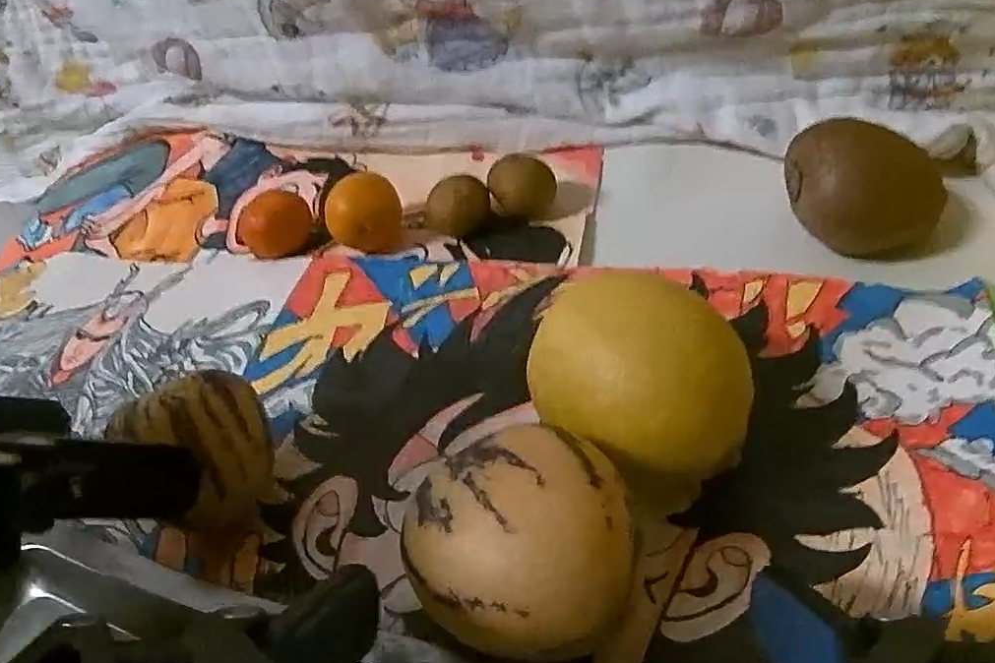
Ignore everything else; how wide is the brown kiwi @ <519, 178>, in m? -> About 0.029 meters
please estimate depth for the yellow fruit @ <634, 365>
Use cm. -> About 17.2 centimeters
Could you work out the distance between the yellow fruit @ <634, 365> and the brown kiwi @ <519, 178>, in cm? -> About 15.4 centimeters
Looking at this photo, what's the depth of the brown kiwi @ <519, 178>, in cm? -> About 29.6 centimeters
